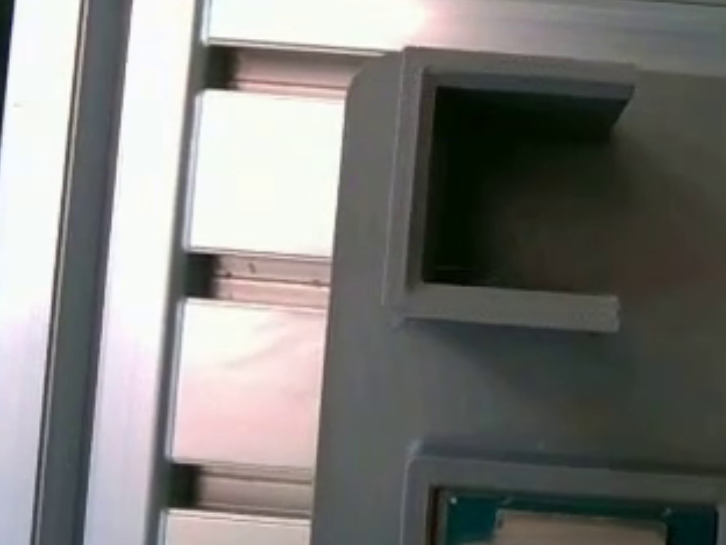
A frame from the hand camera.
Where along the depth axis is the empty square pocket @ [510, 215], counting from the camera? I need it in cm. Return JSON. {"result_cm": 16.6}
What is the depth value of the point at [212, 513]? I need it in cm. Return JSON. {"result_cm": 18.0}
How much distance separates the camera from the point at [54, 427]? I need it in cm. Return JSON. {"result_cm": 18.6}
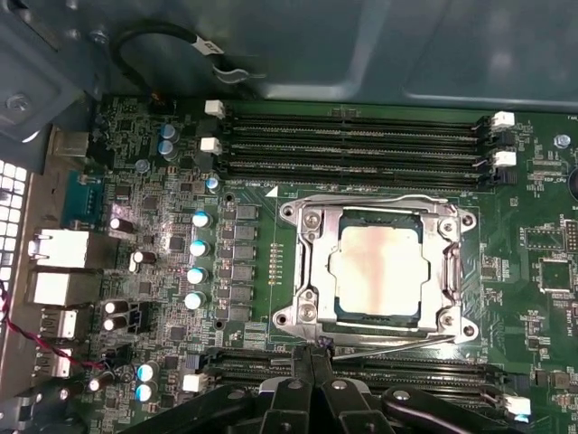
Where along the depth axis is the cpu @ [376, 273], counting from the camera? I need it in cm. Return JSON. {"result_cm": 17.8}
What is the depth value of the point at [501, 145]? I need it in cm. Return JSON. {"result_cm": 17.8}
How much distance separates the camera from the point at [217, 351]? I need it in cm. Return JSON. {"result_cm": 17.6}
